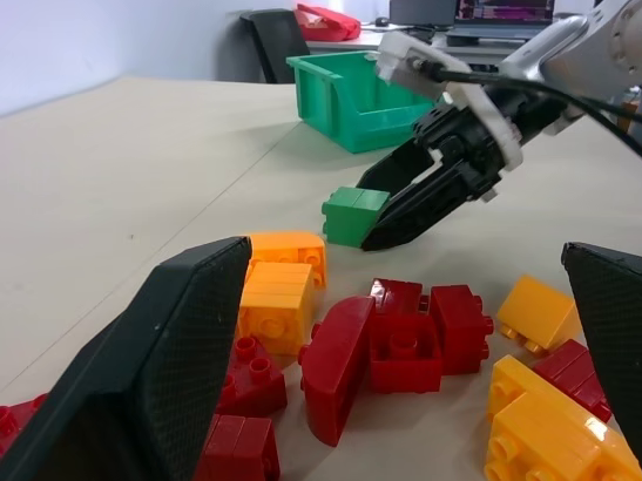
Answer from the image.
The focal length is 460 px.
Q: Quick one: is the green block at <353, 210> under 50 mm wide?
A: Yes.
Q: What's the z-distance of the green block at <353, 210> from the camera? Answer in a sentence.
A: The green block at <353, 210> is at a depth of 0.286 m.
